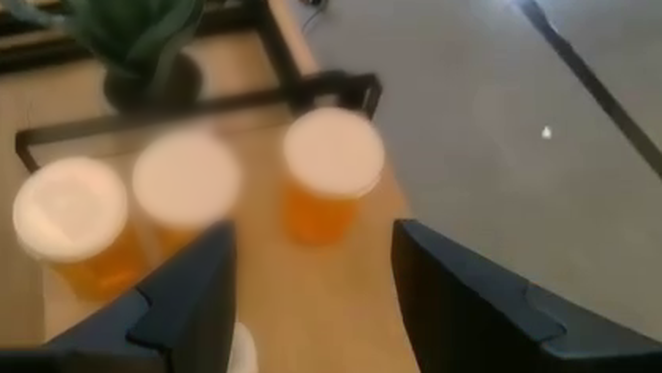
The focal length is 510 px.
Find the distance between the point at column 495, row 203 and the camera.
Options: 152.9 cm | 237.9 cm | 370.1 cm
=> 152.9 cm
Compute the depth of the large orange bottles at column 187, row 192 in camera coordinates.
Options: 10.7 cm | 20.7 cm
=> 20.7 cm
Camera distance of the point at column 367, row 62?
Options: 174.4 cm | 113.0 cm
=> 174.4 cm
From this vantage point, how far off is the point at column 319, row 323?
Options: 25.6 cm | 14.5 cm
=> 25.6 cm
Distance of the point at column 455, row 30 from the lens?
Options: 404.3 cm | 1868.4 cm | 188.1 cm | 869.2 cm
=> 188.1 cm
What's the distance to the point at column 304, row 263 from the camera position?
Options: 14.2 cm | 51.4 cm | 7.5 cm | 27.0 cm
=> 27.0 cm
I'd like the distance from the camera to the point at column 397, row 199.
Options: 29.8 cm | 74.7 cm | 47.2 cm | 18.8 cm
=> 29.8 cm
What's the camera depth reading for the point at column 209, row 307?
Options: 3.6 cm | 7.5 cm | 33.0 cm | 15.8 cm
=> 7.5 cm
